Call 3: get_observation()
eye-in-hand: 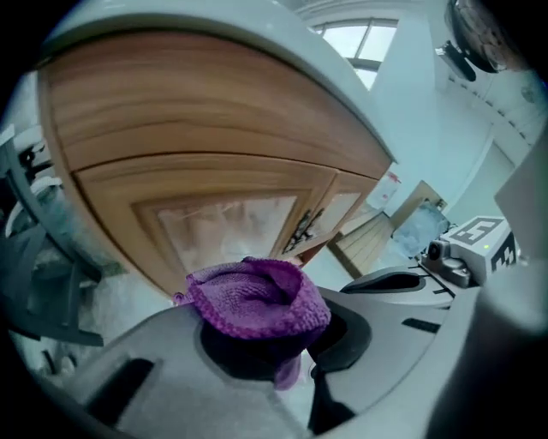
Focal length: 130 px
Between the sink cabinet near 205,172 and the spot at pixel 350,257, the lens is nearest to the sink cabinet near 205,172.
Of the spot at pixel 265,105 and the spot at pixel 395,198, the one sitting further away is the spot at pixel 395,198.
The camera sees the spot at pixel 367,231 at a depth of 1.303 m.
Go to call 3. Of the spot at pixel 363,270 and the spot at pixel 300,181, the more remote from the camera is the spot at pixel 363,270.
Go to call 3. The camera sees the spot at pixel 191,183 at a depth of 0.091 m.
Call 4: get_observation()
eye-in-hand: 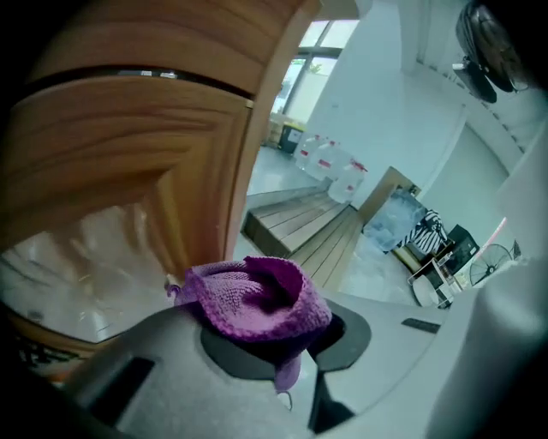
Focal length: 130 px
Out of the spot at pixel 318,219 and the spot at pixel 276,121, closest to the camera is the spot at pixel 318,219.
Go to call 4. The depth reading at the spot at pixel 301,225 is 0.861 m.
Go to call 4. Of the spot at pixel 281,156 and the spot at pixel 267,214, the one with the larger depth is the spot at pixel 281,156.
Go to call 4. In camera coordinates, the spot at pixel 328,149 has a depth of 1.468 m.
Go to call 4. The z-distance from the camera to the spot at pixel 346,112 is 1.701 m.
